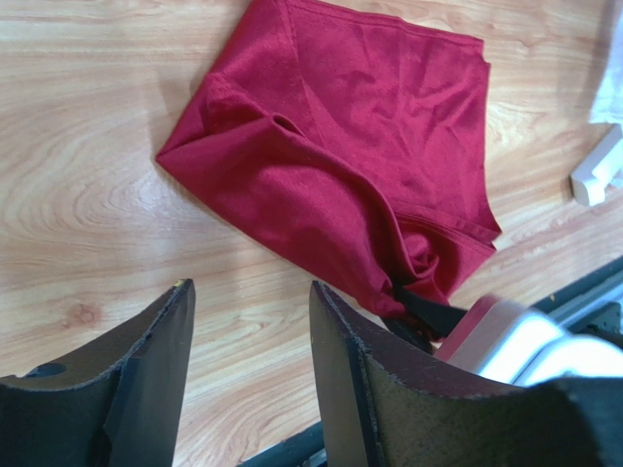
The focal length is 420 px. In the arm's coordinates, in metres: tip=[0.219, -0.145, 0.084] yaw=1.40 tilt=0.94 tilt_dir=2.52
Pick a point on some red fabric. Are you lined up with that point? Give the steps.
Red fabric: pixel (333, 60)
Spot straight below the gripper: (173, 265)
Error right in the image: about 0.099 m
Error up in the image: about 0.121 m
Image right, in the arm's axes = (cos(yaw), sin(yaw)) = (cos(1.40), sin(1.40)) = (0.170, 0.985)
Image up, in the arm's axes = (-sin(yaw), cos(yaw)) = (-0.985, 0.170)
Move = error right * image right + error up * image up = 0.099 * (0.170, 0.985) + 0.121 * (-0.985, 0.170) = (-0.102, 0.118) m
Goal = tip + move = (0.219, -0.145) + (-0.102, 0.118) = (0.117, -0.027) m
Distance to move = sqrt((-0.102)^2 + 0.118^2) = 0.156 m
Lined up (within 0.02 m)? 0.156 >= 0.02, so no
